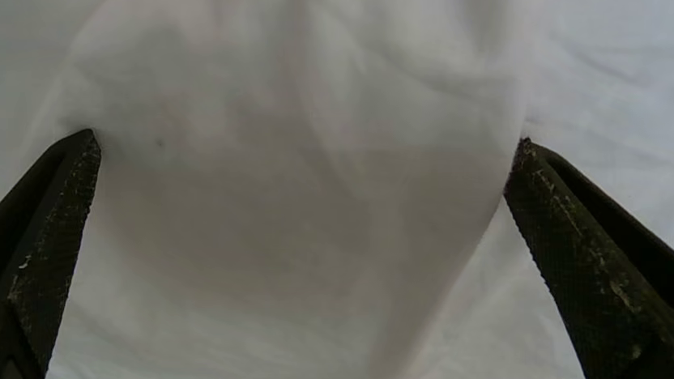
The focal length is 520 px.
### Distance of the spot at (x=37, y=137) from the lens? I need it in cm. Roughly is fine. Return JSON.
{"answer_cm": 12}

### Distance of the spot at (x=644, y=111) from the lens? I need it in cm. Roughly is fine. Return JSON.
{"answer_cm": 14}

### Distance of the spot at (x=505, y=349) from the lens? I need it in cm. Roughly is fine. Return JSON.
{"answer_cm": 18}

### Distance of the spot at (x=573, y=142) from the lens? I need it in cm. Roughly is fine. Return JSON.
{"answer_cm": 14}

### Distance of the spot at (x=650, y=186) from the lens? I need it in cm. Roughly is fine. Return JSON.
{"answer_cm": 16}

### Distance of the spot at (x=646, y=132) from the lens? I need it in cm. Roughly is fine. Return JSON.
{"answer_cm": 15}

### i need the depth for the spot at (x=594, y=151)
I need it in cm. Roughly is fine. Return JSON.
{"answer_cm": 14}

